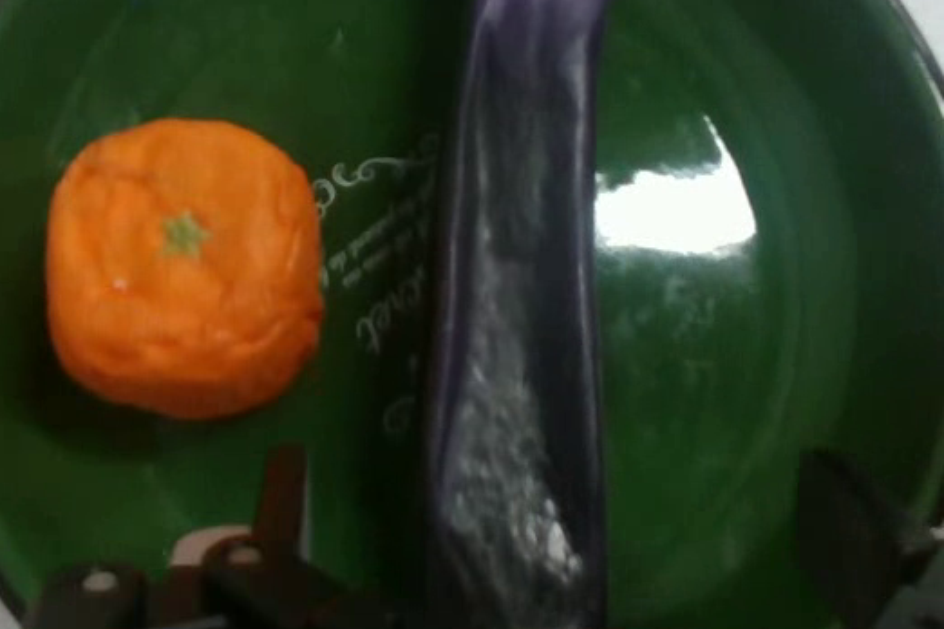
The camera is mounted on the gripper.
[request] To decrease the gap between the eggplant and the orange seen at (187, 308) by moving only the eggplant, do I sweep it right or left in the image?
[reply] left
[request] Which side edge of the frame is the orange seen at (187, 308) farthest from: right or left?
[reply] right
